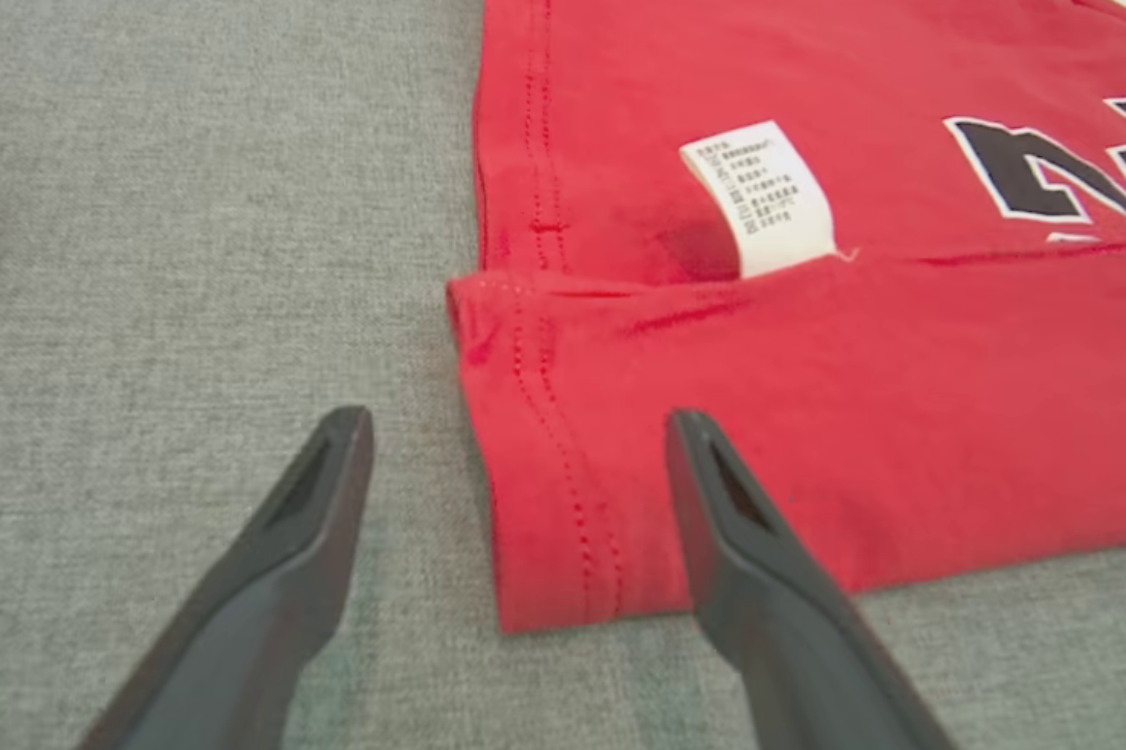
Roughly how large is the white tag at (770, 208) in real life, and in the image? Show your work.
Actual size ≈ 3.1 cm
Edge pixels: (732, 132), (797, 263)
Size in pixels = √((797 - 732)² + (263 - 132)²) = 146 px
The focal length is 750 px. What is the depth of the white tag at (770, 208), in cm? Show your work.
Depth = focal length · actual size / size in pixels = 750 · 3.1 / 146 = 15.9 cm
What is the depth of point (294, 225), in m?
0.160
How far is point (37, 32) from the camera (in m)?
0.189
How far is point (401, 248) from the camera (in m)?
0.160
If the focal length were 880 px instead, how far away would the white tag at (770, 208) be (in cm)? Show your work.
Depth = focal length · actual size / size in pixels = 880 · 3.1 / 146 = 18.7 cm
